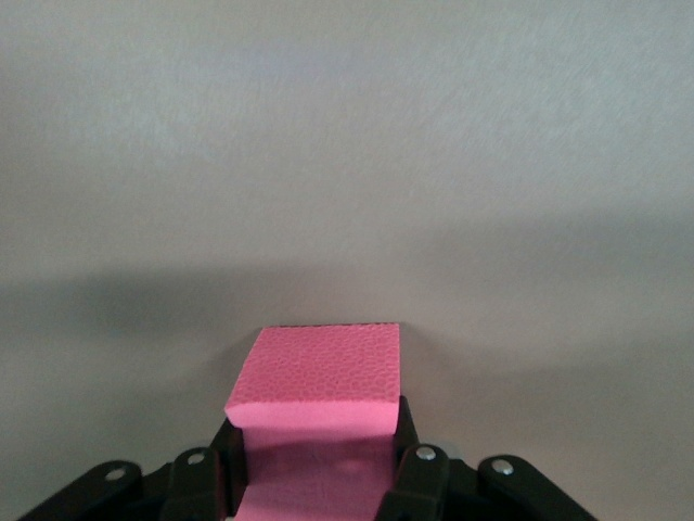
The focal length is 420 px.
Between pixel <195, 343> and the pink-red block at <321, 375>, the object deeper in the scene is pixel <195, 343>.
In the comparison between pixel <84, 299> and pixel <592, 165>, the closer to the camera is pixel <592, 165>.
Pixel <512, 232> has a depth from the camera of 170 mm.
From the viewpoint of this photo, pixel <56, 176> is 179 mm away.
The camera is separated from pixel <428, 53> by 160 mm.
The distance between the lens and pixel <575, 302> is 174 mm.
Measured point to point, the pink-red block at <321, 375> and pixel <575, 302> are 111 mm apart.
